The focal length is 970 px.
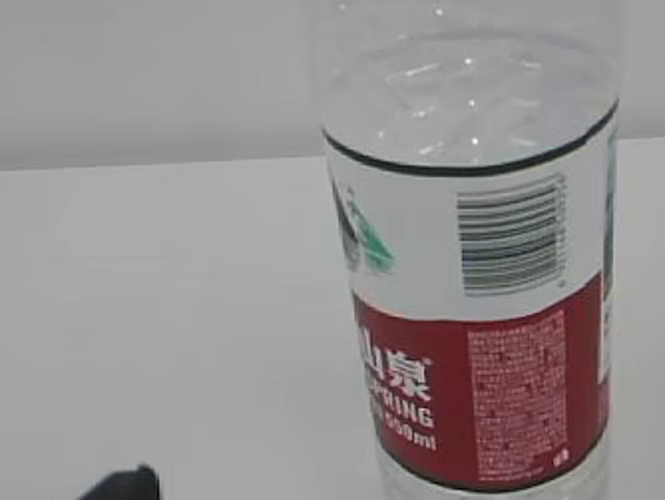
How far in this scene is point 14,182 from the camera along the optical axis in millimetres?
483

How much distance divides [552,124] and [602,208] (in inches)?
1.11

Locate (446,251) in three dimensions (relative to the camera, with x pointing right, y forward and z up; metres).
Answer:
(0.023, 0.198, 0.000)

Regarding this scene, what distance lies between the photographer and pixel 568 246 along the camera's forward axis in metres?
0.20

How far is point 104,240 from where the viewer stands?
0.43 meters

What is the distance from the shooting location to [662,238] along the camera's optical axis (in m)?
0.37

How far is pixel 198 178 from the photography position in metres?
0.46

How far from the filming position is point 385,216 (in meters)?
0.20

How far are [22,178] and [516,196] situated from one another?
13.68 inches

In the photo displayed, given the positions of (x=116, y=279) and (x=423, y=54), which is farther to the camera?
(x=116, y=279)

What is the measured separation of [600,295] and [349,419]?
0.12 meters

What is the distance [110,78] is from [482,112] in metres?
0.32

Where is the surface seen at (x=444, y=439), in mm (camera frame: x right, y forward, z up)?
(27, 232, -46)

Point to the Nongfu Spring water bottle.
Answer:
(474, 297)

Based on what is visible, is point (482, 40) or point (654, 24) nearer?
point (482, 40)

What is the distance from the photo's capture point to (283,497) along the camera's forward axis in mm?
291

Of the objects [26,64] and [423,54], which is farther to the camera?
[26,64]

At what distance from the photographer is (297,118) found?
0.47m
